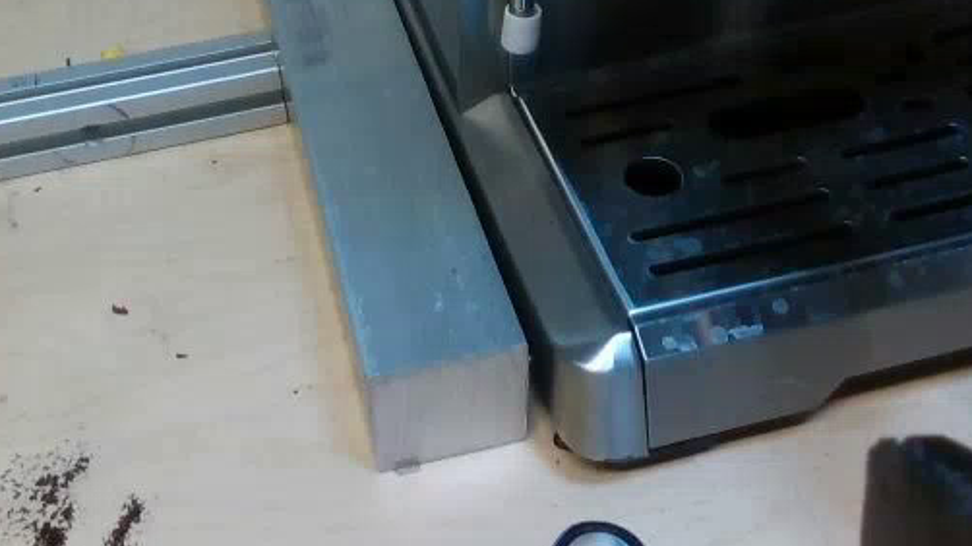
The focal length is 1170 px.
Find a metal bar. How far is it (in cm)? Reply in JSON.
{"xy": [380, 213], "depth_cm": 39.8}
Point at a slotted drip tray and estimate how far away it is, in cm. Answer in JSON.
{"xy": [806, 184], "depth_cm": 38.4}
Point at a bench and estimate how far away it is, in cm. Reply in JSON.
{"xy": [51, 351], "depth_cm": 43.4}
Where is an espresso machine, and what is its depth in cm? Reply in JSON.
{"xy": [595, 235], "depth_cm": 37.4}
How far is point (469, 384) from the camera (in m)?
0.361
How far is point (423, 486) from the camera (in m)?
0.383
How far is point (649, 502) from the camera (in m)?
0.373
